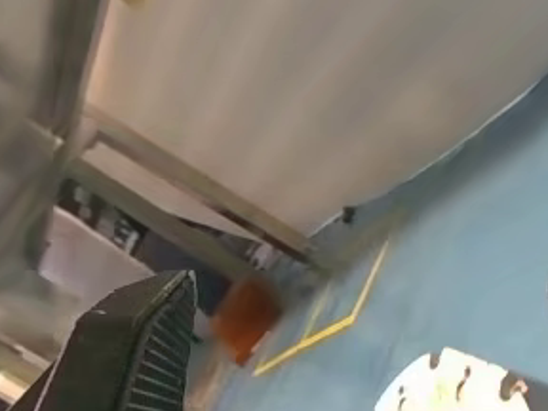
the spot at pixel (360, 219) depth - 100.1 centimeters
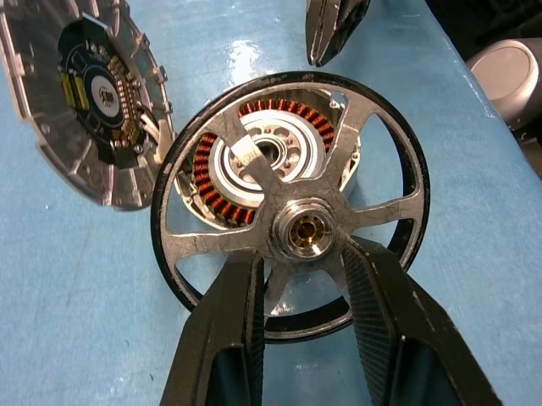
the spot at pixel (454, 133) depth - 19.8 centimeters
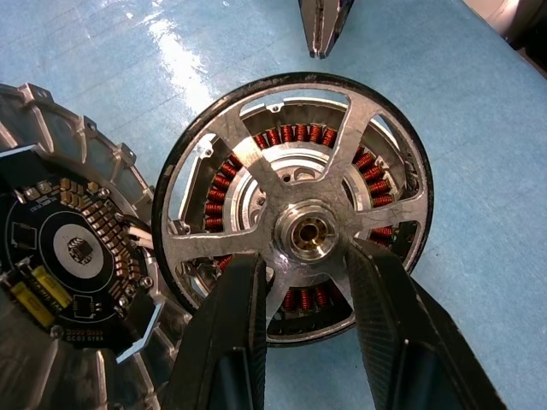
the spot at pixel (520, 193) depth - 15.3 centimeters
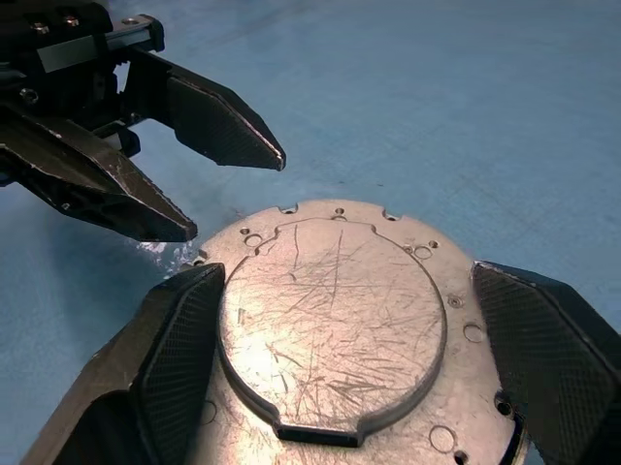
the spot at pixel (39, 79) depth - 11.8 centimeters
